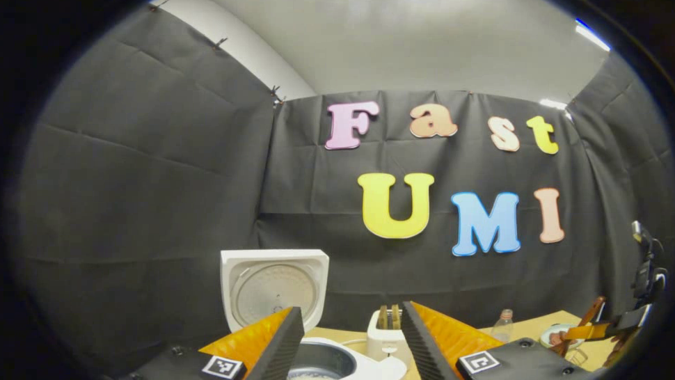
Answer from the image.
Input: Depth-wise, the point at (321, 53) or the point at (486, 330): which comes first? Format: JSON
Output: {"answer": "point at (486, 330)"}
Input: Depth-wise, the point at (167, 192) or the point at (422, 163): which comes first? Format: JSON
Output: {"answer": "point at (167, 192)"}
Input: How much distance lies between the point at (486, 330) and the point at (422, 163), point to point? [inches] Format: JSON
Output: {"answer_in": 37.2}
